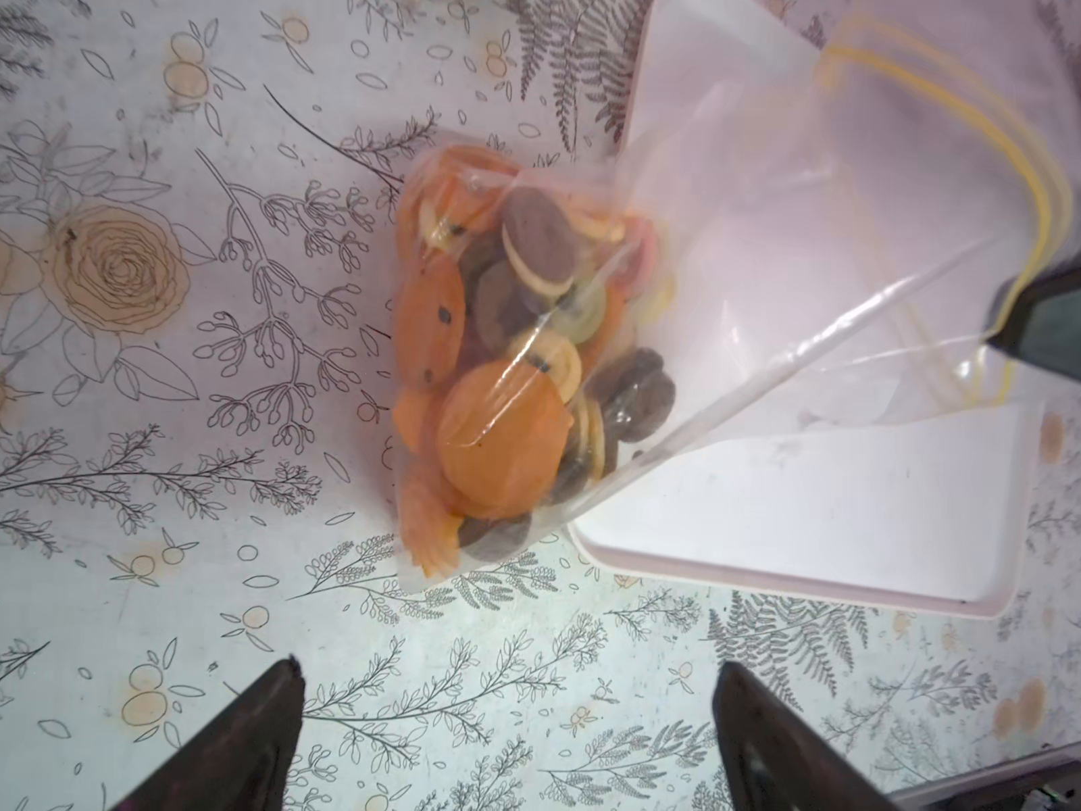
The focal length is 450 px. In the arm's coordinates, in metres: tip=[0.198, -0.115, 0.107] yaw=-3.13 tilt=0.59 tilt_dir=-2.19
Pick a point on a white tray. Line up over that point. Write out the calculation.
White tray: pixel (827, 521)
Going straight down, the gripper lands at: (437, 569)
Offset right in the image ≈ 0.232 m
Offset up in the image ≈ -0.007 m (measured in the arm's xy plane; from this camera angle, the point appears above the landing spot)
Image right, in the arm's axes = (cos(yaw), sin(yaw)) = (cos(-3.13), sin(-3.13)) = (-1.000, -0.012)
Image up, in the arm's axes = (-sin(yaw), cos(yaw)) = (0.012, -1.000)
Move = offset right · image right + offset up · image up = 0.232 · (-1.000, -0.012) + (-0.007) · (0.012, -1.000) = (-0.232, 0.004) m
Target = tip + move = (0.198, -0.115) + (-0.232, 0.004) = (-0.034, -0.111) m
Length of the move = √((-0.232)² + 0.004²) = 0.232 m
Lined up before the move (within 0.02 m)? 0.232 ≥ 0.02, so no
